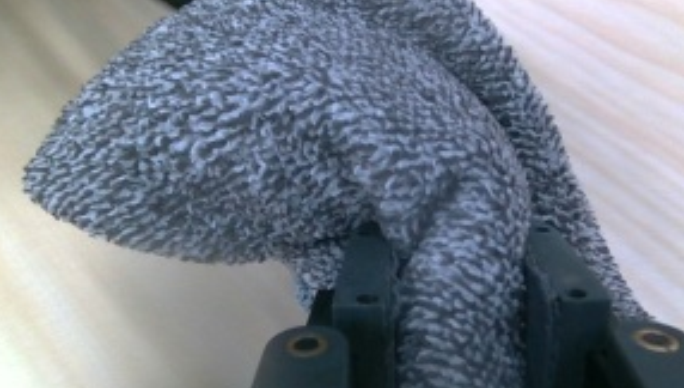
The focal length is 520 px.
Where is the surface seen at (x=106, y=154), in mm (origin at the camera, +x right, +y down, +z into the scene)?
(-38, -6, 89)

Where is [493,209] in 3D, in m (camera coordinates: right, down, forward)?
(0.025, 0.003, 0.084)

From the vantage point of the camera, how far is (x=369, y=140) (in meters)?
0.086

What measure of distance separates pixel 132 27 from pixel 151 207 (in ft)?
0.499

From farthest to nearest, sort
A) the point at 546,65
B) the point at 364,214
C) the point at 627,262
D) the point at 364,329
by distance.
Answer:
the point at 546,65
the point at 627,262
the point at 364,214
the point at 364,329

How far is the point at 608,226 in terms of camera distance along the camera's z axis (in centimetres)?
16.1

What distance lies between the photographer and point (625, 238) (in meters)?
0.159

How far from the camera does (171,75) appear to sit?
0.303 feet

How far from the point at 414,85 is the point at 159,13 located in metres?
0.159

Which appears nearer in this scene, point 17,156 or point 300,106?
point 300,106

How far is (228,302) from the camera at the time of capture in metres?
0.169

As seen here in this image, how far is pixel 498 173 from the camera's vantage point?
0.088 meters

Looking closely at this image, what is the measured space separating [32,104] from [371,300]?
186mm

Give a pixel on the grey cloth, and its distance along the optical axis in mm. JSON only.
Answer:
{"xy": [376, 159], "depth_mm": 85}

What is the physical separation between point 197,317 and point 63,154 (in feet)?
0.293

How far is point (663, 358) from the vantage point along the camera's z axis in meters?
0.059

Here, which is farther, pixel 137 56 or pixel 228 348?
pixel 228 348

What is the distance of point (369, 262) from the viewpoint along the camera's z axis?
0.080m
